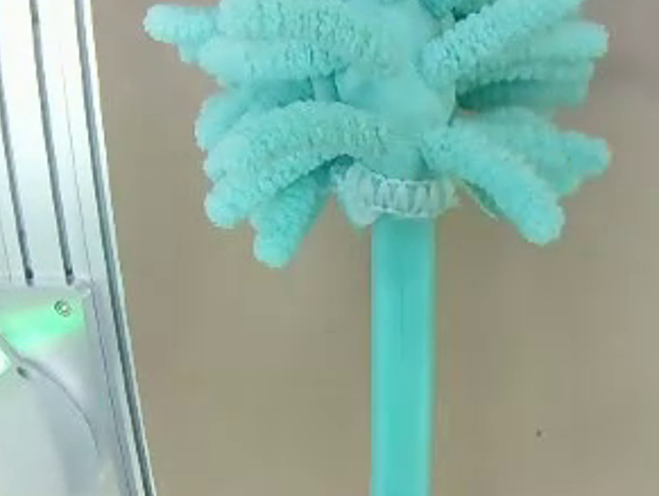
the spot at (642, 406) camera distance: 32.1 cm
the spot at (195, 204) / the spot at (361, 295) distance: 7.5 cm
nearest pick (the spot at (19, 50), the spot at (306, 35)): the spot at (306, 35)
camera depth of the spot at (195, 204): 32.3 cm
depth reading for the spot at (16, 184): 49.0 cm
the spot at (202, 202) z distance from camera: 32.2 cm
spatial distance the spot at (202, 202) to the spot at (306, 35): 21.8 cm
